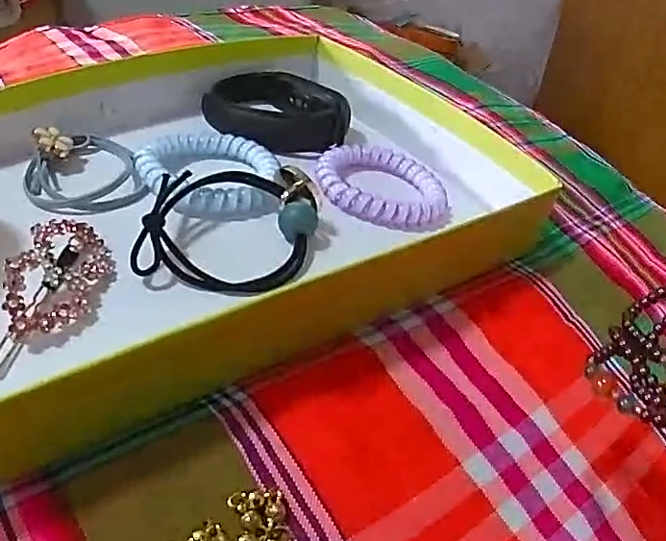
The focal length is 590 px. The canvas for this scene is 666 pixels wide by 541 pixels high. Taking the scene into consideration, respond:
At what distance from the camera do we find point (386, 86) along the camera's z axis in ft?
0.909

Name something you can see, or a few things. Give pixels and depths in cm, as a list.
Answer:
- yellow-green tray (66, 394): 10.8 cm

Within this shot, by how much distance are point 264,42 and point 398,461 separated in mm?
214

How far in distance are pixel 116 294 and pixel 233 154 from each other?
91 mm

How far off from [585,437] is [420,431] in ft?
0.201

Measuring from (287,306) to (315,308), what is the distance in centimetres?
1.2

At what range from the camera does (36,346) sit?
0.146 meters

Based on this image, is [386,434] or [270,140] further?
[270,140]

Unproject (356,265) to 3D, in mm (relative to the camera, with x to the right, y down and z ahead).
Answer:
(6, -1, 150)

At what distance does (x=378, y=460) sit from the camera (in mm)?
146

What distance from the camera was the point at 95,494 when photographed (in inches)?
4.67

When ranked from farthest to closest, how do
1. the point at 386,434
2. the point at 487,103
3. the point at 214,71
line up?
the point at 487,103
the point at 214,71
the point at 386,434

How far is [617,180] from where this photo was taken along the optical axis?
13.21 inches

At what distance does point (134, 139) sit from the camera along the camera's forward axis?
241 mm

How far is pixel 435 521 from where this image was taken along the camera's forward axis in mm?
137

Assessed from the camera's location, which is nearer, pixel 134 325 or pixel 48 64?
pixel 134 325

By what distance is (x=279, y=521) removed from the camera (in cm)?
12.6

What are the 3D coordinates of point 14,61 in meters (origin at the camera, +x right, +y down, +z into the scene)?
(-0.167, -0.130, 0.290)
